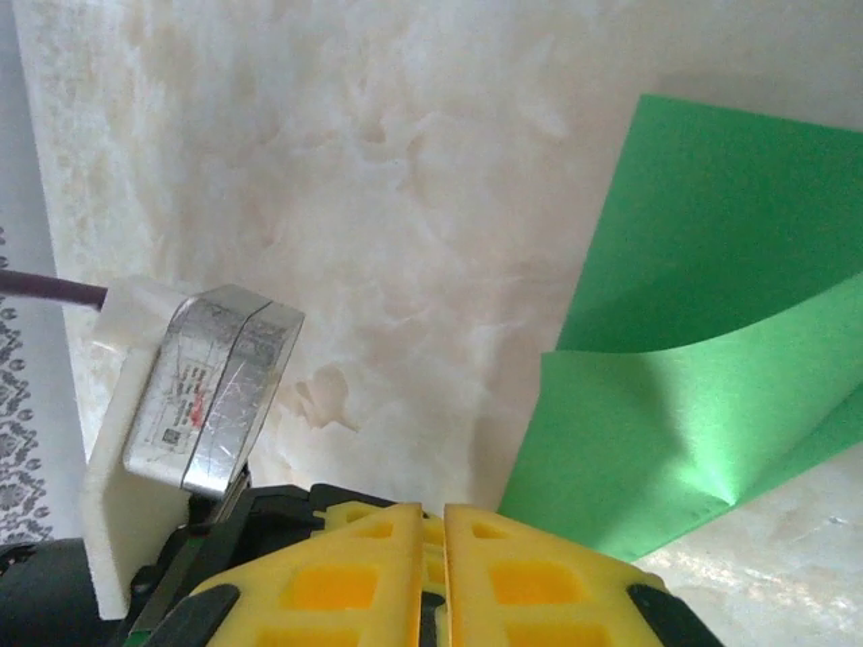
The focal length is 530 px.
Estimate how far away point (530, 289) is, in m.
0.146
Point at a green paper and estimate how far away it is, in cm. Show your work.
Position in the image: (703, 376)
Opposite edges: (660, 545), (782, 120)
Size in the image = sqrt((782 - 660)^2 + (545 - 120)^2) = 442 px
Actual size ≈ 9.4 cm
Distance from the camera = focal length * actual size / size in the image = 530 * 9.4 / 442 = 11.3 cm
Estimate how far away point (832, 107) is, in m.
0.095
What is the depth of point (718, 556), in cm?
12.0
